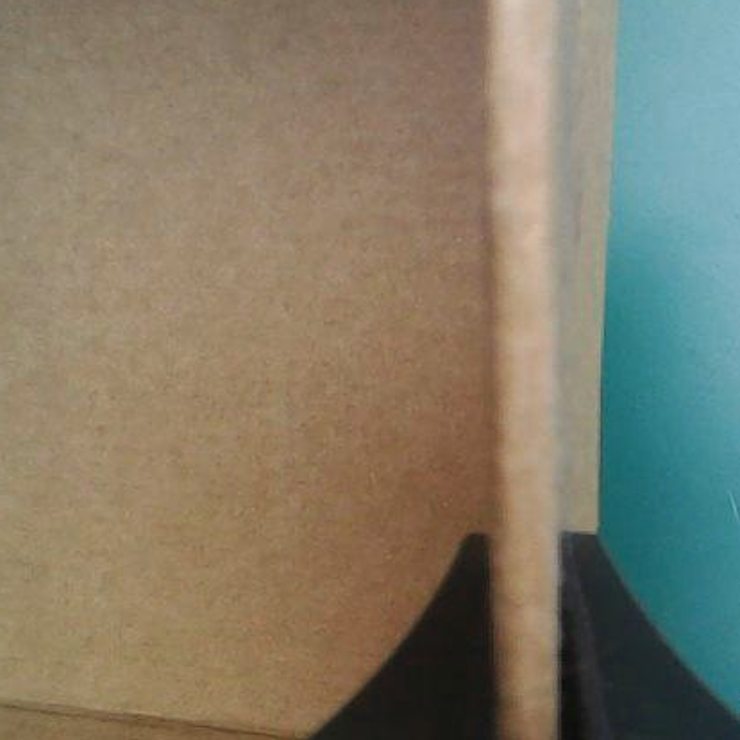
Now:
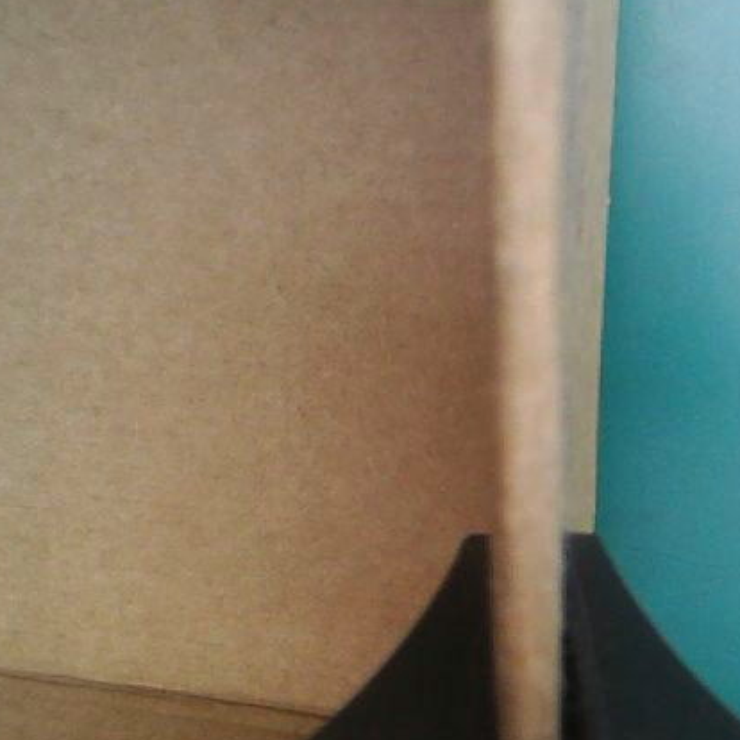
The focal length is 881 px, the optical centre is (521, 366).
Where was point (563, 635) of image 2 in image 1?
on the gripper
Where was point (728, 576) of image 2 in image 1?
hidden
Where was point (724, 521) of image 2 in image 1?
hidden
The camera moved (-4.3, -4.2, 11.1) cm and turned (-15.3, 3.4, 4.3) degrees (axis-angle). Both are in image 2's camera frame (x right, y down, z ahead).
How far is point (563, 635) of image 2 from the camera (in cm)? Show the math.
Match in image 1: it moves with the camera, so can't triangulate
Depth by eye: about 9.4 cm
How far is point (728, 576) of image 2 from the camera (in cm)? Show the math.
Match in image 1: hidden, so can't triangulate
Depth by eye: about 19.9 cm
